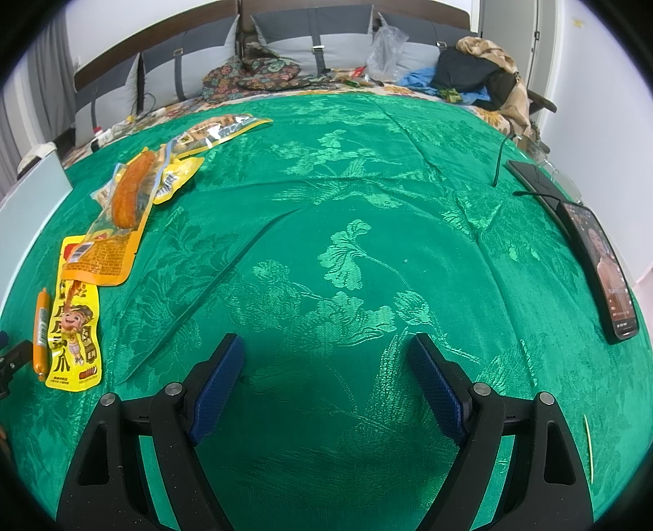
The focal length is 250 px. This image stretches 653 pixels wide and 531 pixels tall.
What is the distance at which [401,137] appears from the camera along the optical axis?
0.906ft

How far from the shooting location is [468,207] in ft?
0.618

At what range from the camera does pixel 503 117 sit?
0.683 meters

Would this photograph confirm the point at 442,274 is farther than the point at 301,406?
Yes

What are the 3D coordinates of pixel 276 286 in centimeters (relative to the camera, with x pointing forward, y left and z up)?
(14.4, 2.7, -0.8)

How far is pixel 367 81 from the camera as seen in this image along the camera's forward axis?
0.801 m

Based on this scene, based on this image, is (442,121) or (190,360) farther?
(442,121)

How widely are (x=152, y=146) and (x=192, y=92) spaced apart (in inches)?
35.87

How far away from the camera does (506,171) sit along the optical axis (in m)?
0.240

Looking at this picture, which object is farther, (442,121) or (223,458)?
(442,121)

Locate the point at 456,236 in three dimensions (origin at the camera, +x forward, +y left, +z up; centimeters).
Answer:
(16.6, -9.8, 2.6)

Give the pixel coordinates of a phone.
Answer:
(603, 266)

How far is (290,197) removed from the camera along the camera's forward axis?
19.5 centimetres

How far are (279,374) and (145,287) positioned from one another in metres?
0.114

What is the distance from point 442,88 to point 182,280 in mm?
1137

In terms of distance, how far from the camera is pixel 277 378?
0.368 ft

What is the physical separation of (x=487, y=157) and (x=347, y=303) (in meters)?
0.294

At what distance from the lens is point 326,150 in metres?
0.248
